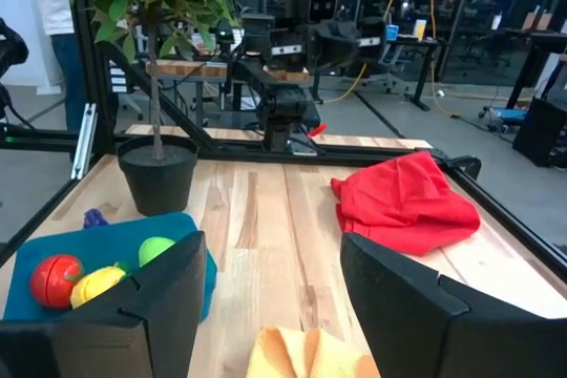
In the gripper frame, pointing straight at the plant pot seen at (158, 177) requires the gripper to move down.
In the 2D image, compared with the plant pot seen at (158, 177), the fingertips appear lower.
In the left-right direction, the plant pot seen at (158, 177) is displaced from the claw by 0.137 meters to the left.
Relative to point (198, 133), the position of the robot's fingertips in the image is lower.
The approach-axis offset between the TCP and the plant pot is 0.354 meters.
